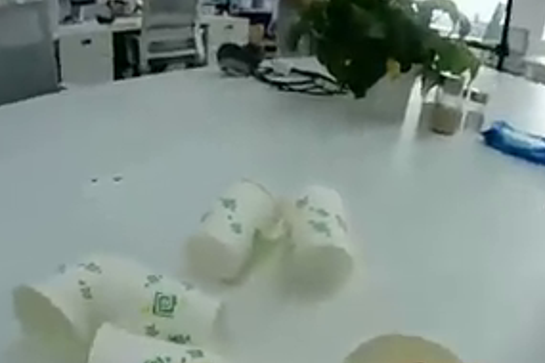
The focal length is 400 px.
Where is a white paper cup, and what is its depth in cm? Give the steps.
Location: (320, 241)
Edge pixels: (291, 241), (350, 236)
Size in pixels = √((350 − 291)² + (241 − 236)²) = 59 px
True size ≈ 5.3 cm
Depth = focal length × true size / size in pixels = 400 × 5.3 / 59 = 35.9 cm
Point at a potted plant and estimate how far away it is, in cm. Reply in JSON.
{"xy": [371, 37], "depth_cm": 70.8}
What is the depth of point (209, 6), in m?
3.716
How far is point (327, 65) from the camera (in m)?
0.842
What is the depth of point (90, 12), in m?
3.937
